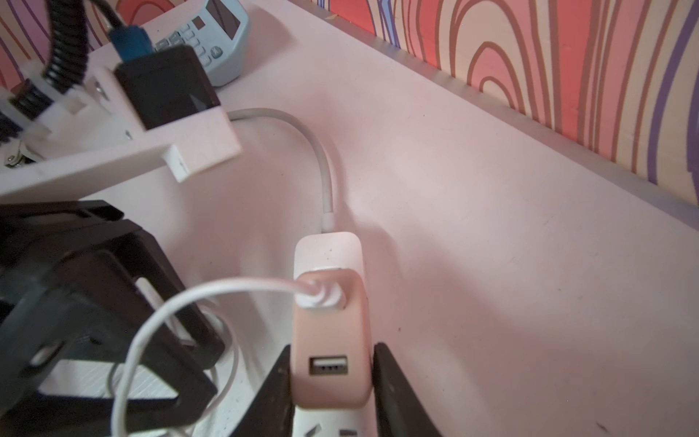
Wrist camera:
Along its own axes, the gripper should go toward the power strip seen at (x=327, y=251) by 0.8 centimeters to the left and 0.8 centimeters up.
